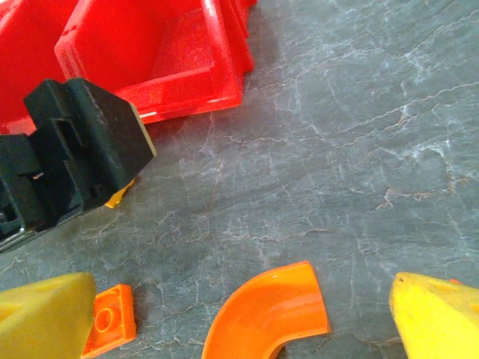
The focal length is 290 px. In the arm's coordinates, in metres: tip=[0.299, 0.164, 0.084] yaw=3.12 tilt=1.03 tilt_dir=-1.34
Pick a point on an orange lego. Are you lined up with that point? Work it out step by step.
Orange lego: at (114, 329)
Going straight down, the gripper lands at: (288, 305)
Error right in the image: about -0.106 m
Error up in the image: about -0.008 m
Image right, in the arm's axes = (cos(yaw), sin(yaw)) = (cos(3.12), sin(3.12)) = (-1.000, 0.022)
Image up, in the arm's axes = (-sin(yaw), cos(yaw)) = (-0.022, -1.000)
Move = error right * image right + error up * image up = -0.106 * (-1.000, 0.022) + (-0.008) * (-0.022, -1.000) = (0.106, 0.006) m
New position = tip + move = (0.299, 0.164) + (0.106, 0.006) = (0.405, 0.170) m
Distance to move = sqrt(0.106^2 + 0.006^2) = 0.106 m
Lined up (within 0.02 m)? 0.106 >= 0.02, so no
